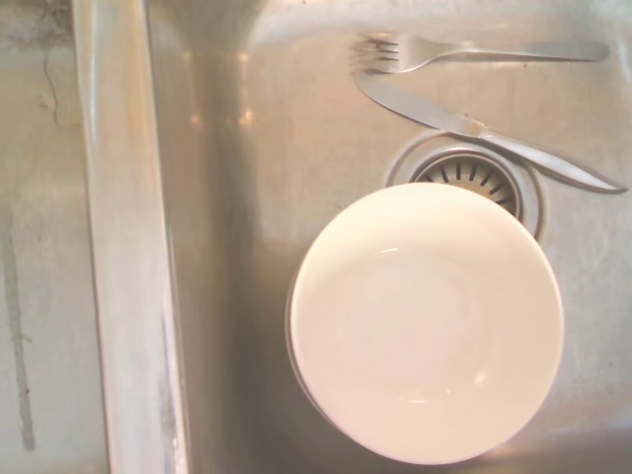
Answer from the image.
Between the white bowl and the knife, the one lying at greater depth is the knife.
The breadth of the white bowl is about 15.8 centimetres.
